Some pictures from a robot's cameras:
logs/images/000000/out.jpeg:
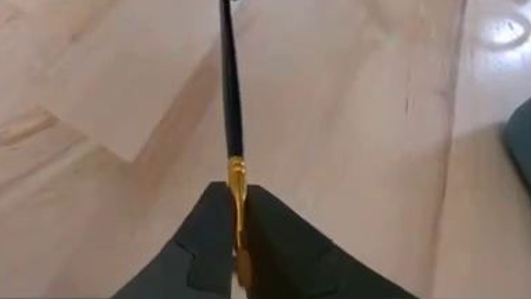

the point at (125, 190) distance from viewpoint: 0.15 m
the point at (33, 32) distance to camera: 0.17 m
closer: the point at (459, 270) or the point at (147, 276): The point at (147, 276)
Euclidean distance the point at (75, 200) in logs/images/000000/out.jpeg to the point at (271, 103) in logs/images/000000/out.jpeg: 0.10 m
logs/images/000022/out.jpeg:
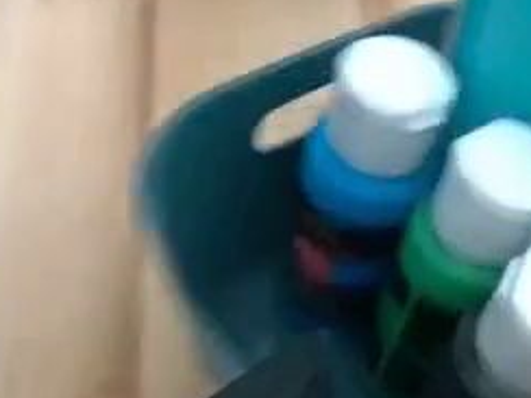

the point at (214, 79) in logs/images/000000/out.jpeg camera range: 0.20 m
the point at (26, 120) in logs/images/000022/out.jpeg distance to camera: 0.28 m
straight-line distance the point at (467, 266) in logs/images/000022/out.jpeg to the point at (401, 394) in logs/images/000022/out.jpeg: 0.06 m
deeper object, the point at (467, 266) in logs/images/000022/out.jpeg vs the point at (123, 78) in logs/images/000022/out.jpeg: The point at (123, 78) in logs/images/000022/out.jpeg
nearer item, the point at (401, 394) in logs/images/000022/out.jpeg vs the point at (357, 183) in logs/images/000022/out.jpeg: The point at (357, 183) in logs/images/000022/out.jpeg
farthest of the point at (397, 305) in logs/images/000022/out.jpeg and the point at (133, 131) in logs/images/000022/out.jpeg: The point at (133, 131) in logs/images/000022/out.jpeg
